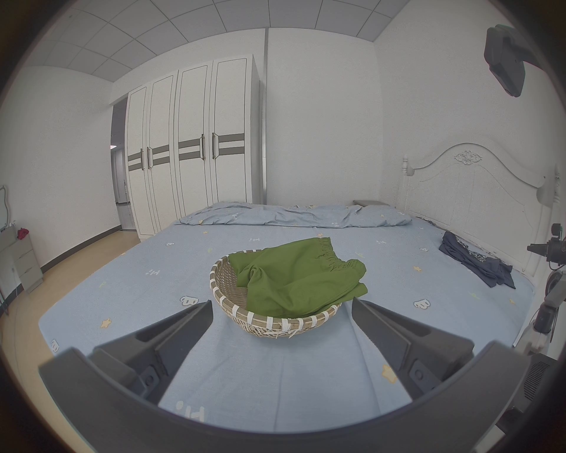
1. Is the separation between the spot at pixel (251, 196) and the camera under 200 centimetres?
yes
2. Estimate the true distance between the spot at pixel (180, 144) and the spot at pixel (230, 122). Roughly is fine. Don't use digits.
fifty-five centimetres
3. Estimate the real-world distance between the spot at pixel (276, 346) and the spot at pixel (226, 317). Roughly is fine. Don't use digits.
twelve centimetres
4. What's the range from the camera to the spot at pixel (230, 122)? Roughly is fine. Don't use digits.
one hundred eighteen centimetres
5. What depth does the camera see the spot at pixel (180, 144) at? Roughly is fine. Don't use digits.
one hundred twenty-two centimetres
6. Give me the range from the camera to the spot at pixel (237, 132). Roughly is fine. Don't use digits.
one hundred twenty-one centimetres
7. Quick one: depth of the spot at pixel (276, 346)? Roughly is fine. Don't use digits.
twenty-three centimetres
